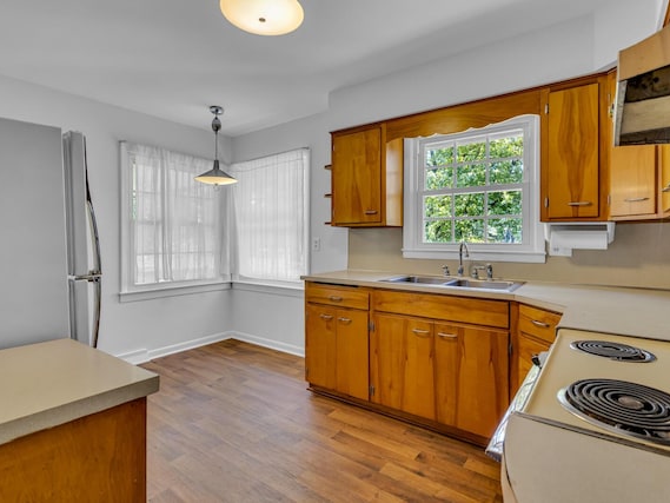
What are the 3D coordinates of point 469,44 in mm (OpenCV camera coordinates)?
(891, -1376, 2428)

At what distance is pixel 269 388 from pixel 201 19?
2.68m

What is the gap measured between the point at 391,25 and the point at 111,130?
9.06 feet

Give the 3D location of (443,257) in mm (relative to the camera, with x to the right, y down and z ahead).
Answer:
(855, 47, 2886)

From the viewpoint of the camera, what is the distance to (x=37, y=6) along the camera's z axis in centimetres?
200

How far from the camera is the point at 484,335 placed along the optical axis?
212 cm

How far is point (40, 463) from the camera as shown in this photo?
68 centimetres

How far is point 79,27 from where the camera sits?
2.21 m

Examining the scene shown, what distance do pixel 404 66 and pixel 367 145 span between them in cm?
62

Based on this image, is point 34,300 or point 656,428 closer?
point 656,428

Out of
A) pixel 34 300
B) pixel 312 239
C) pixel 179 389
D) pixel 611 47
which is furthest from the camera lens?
pixel 312 239

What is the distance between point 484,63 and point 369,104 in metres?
0.90

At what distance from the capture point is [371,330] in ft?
8.46

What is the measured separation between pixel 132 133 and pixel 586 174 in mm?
3827

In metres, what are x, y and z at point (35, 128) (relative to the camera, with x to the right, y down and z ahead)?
(-0.85, -0.35, 1.03)

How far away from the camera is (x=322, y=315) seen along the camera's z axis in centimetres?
286

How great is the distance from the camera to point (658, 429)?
617mm

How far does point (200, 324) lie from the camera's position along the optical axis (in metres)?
4.25

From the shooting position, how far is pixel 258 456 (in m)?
2.09

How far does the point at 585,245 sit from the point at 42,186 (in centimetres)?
260

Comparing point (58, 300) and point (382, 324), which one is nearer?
point (58, 300)

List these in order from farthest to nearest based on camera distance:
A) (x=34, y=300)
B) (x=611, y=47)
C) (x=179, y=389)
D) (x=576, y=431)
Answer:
(x=179, y=389), (x=611, y=47), (x=34, y=300), (x=576, y=431)

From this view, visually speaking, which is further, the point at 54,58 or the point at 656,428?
the point at 54,58
